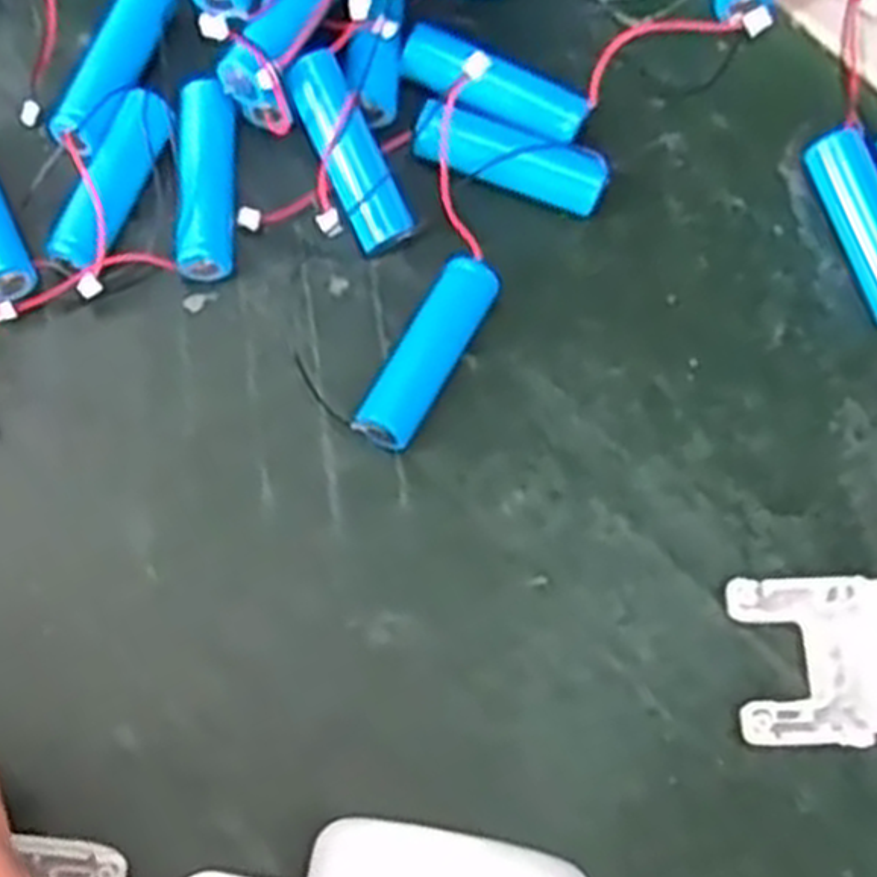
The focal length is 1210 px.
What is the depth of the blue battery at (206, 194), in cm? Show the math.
Edges: (208, 78), (203, 284)
Actual span ~ 5.3 cm
Span in pixels = sqrt((208 - 203)**2 + (284 - 78)**2) = 206 px
Depth = focal length * actual span / span in pixels = 1210 * 5.3 / 206 = 31.1 cm
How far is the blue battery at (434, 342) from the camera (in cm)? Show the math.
Edges: (483, 262), (375, 443)
Actual span ~ 5.3 cm
Span in pixels = sqrt((483 - 375)**2 + (443 - 262)**2) = 211 px
Depth = focal length * actual span / span in pixels = 1210 * 5.3 / 211 = 30.4 cm
